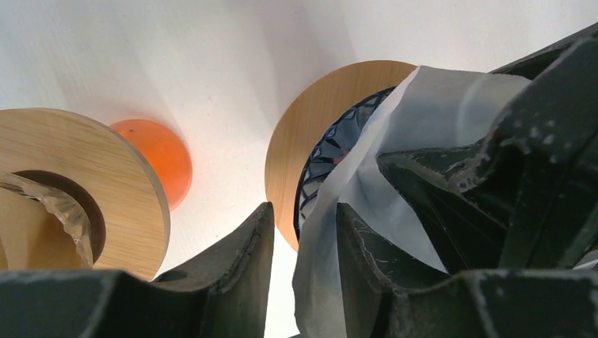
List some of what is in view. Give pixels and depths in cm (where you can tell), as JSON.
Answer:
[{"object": "white coffee filter", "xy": [446, 105]}, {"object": "wooden collar", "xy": [306, 123], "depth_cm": 17.9}, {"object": "brown paper filter", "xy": [45, 203], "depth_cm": 12.4}]

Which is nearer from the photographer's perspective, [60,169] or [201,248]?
[60,169]

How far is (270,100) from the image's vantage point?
12.16 inches

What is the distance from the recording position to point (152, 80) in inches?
11.70

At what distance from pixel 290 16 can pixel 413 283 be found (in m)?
0.277

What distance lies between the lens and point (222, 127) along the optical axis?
311 millimetres

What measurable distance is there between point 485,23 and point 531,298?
348 mm

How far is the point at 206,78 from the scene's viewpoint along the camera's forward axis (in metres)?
0.301

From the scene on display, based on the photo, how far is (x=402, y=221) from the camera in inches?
6.29

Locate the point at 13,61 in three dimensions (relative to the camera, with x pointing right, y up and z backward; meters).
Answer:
(-0.235, 0.089, -0.285)

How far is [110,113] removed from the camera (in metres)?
0.300

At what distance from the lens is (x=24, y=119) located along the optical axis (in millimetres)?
163

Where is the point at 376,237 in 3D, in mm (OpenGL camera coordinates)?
(23, -20, -101)

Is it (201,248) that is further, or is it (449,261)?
(201,248)

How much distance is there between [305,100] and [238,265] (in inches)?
4.48

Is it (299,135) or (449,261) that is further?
(299,135)

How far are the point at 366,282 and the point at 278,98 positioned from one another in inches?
10.10

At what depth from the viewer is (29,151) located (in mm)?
165
